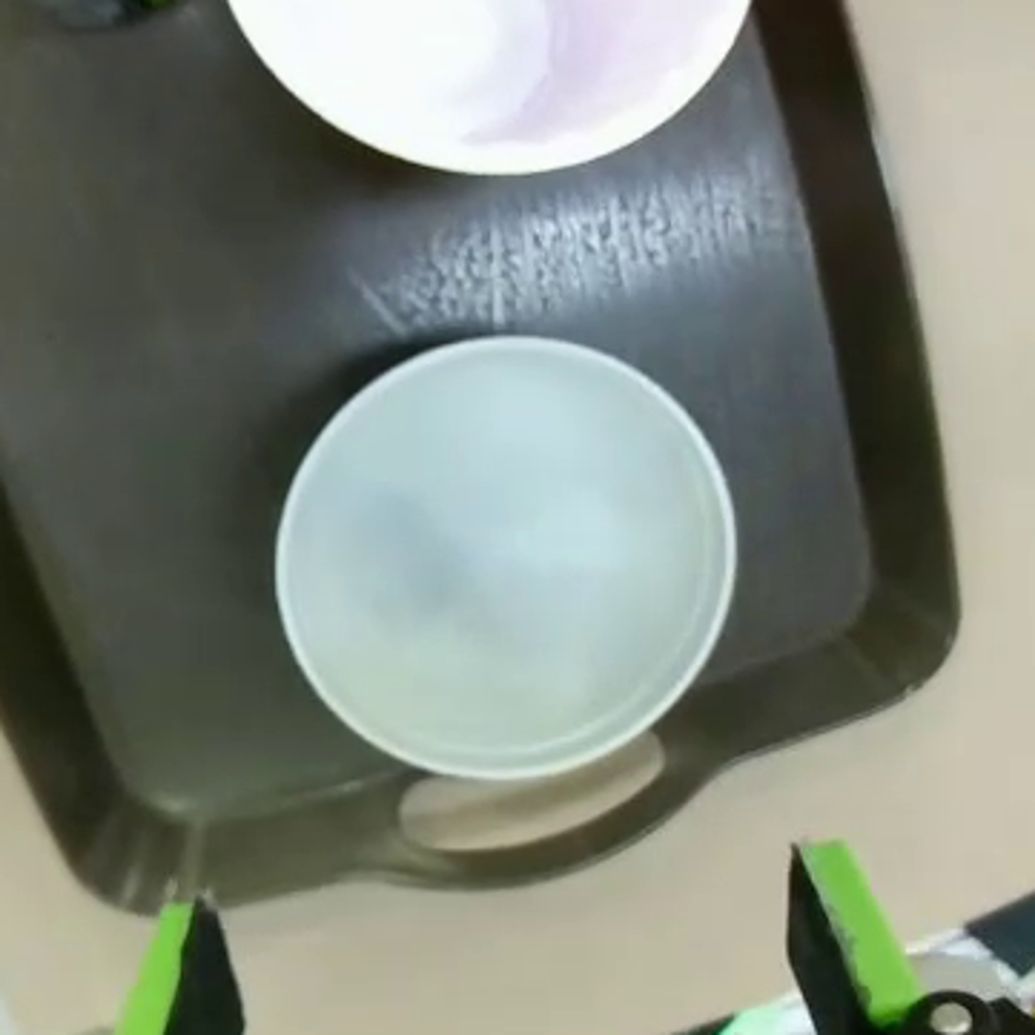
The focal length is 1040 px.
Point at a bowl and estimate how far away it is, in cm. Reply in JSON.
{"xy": [503, 554], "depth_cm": 28.4}
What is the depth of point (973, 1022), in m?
0.090
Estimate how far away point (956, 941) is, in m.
0.528
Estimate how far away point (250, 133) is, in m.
0.269
